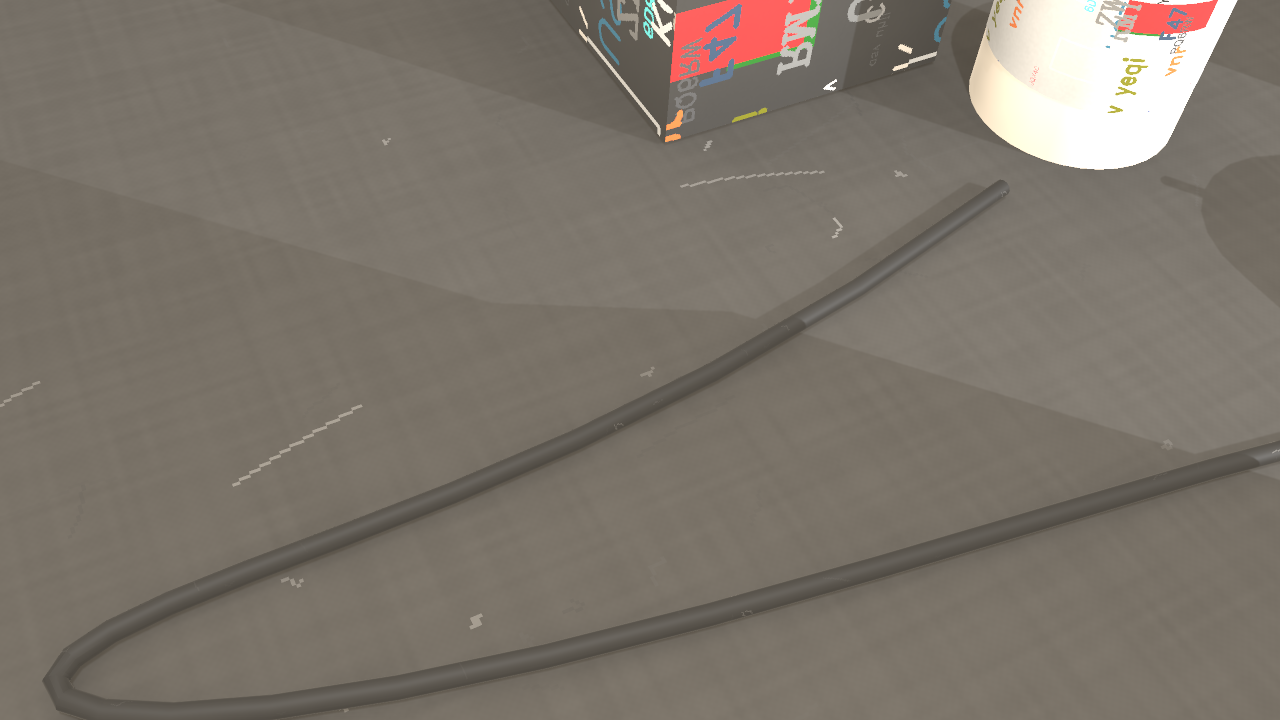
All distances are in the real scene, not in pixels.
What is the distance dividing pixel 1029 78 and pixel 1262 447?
8.9 centimetres

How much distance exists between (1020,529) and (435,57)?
0.163 metres

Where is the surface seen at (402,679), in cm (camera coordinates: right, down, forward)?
(-3.4, 4.6, 17.7)

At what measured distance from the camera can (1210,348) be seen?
231mm

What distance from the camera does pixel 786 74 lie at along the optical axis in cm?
26.3

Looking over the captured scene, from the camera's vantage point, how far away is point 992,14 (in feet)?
0.863

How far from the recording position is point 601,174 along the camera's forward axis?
0.254 m

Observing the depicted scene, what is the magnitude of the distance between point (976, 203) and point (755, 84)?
0.172 ft

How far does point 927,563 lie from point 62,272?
164 mm

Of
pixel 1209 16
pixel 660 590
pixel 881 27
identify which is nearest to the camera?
pixel 660 590

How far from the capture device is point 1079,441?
0.215 m

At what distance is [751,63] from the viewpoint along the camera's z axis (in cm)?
25.5

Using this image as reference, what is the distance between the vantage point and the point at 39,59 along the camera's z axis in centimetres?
26.9

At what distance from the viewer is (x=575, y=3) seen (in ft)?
0.914

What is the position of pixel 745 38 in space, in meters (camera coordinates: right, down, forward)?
(0.021, -0.065, 0.249)

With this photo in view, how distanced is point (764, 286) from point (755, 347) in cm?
1.9

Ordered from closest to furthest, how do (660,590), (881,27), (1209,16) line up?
(660,590) → (1209,16) → (881,27)

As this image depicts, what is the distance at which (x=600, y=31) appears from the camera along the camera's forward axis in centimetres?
27.1

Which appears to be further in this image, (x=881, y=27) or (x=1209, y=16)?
(x=881, y=27)

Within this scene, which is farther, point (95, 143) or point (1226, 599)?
point (95, 143)

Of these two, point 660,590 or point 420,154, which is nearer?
point 660,590

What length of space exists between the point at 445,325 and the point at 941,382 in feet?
0.298

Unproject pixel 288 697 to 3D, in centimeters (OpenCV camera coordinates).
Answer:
(-5.0, 4.8, 17.4)
